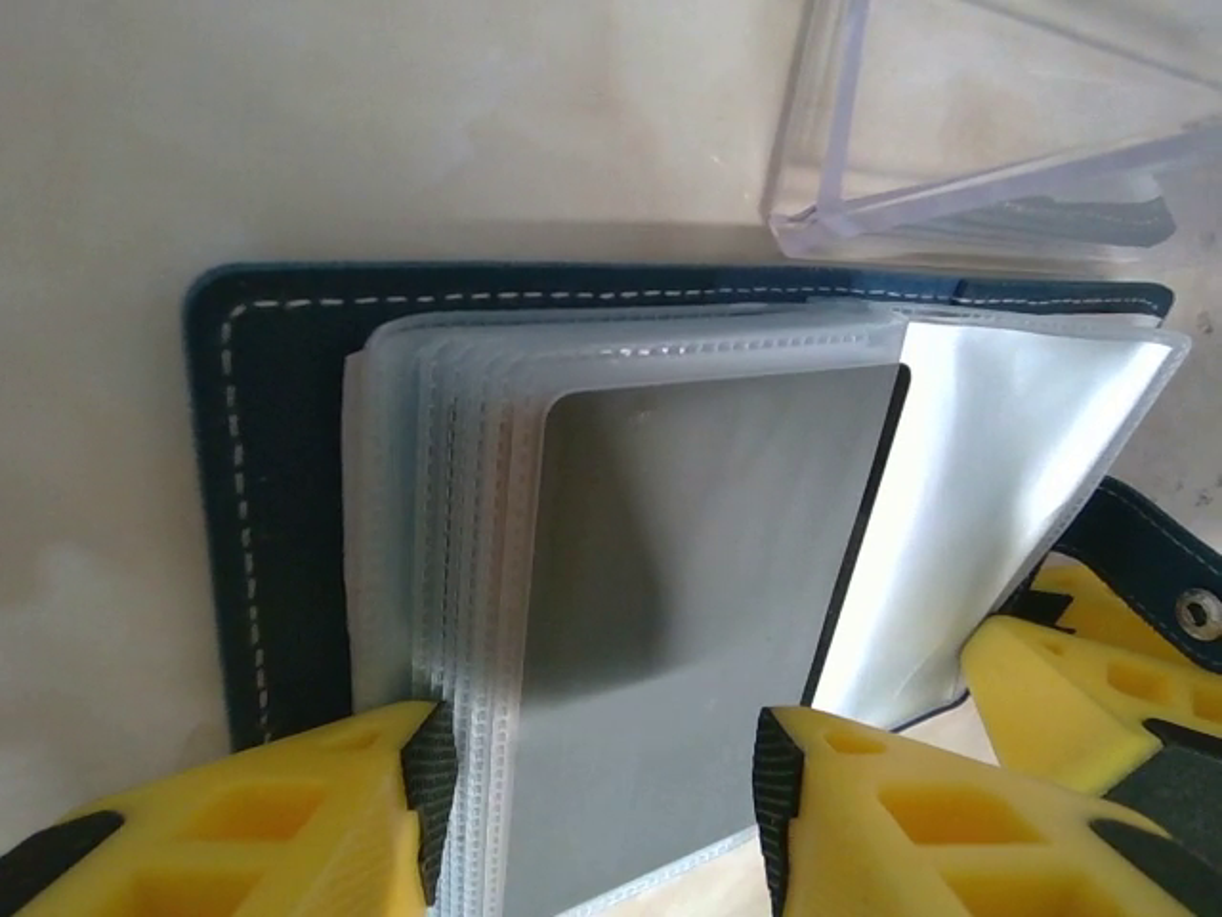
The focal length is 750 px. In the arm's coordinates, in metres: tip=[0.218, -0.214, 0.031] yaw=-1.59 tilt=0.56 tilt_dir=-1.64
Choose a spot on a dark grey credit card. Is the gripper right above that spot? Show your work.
Dark grey credit card: pixel (707, 574)
Where the gripper would land: (592, 723)
Offset right in the image: about 0.017 m
Offset up in the image: about 0.018 m
Image right, in the arm's axes = (cos(yaw), sin(yaw)) = (cos(-1.59), sin(-1.59)) = (-0.019, -1.000)
Image up, in the arm's axes = (-sin(yaw), cos(yaw)) = (1.000, -0.019)
Move = offset right * image right + offset up * image up = 0.017 * (-0.019, -1.000) + 0.018 * (1.000, -0.019) = (0.018, -0.017) m
Target = tip + move = (0.218, -0.214) + (0.018, -0.017) = (0.236, -0.231) m
Length of the move = sqrt(0.018^2 + (-0.017)^2) = 0.025 m
Lined up (within 0.02 m)? 0.025 >= 0.02, so no
